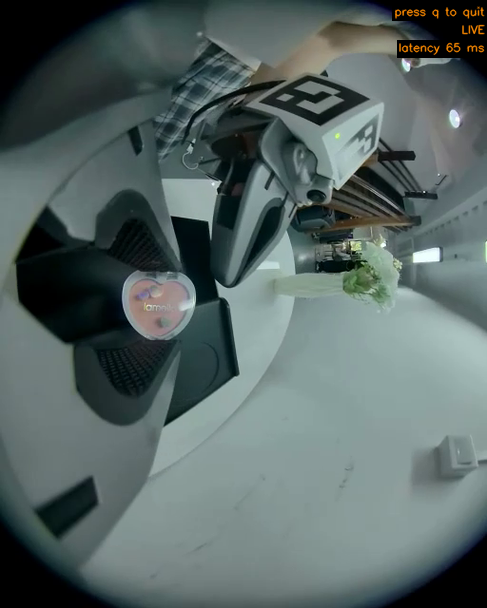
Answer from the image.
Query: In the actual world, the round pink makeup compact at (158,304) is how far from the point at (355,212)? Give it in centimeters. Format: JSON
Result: {"estimate_cm": 305.6}
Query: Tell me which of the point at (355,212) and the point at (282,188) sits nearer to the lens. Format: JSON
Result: {"estimate": "point at (282,188)"}
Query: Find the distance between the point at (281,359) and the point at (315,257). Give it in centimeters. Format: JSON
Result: {"estimate_cm": 350.6}
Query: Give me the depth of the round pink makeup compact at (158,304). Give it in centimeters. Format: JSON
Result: {"estimate_cm": 9.4}
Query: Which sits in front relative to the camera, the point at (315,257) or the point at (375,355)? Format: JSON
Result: {"estimate": "point at (375,355)"}
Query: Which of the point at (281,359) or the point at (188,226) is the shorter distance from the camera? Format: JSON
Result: {"estimate": "point at (188,226)"}
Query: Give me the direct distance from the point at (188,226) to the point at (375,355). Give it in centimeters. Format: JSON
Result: {"estimate_cm": 83.7}
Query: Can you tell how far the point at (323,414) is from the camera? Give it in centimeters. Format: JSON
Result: {"estimate_cm": 31.8}
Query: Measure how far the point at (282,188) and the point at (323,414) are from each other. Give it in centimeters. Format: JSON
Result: {"estimate_cm": 49.6}
